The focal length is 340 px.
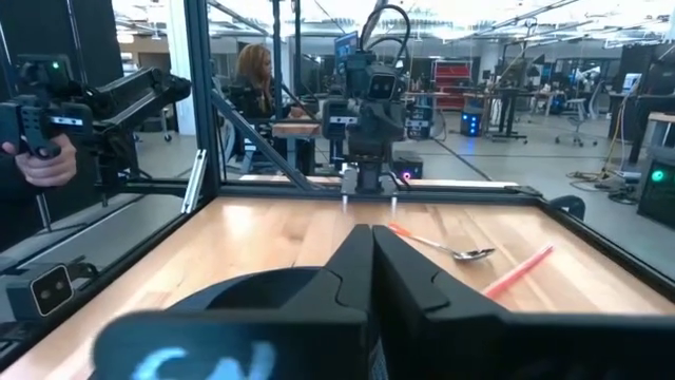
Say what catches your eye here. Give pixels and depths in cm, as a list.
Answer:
- spoon (448, 250): 53.7 cm
- bowl (265, 290): 39.2 cm

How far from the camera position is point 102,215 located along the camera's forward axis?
2254 mm

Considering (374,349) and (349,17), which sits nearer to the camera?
(374,349)

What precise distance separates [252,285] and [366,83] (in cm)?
37.0

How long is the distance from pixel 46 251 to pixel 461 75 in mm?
4258

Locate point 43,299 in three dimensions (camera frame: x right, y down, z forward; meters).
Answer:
(-0.300, 0.115, 0.346)

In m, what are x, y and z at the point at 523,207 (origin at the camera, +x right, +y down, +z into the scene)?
(0.395, 0.043, 0.714)

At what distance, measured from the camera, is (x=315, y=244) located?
1.802 feet

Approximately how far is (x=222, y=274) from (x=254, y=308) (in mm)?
101

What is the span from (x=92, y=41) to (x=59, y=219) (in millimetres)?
1120

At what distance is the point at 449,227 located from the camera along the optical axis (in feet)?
2.03

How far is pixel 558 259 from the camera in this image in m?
0.51

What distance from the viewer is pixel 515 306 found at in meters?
0.40

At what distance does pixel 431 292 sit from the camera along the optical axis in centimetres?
6.3

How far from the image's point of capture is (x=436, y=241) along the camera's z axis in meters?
0.57

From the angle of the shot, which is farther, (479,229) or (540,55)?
(540,55)

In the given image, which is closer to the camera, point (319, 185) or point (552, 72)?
point (319, 185)

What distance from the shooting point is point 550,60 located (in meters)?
4.12
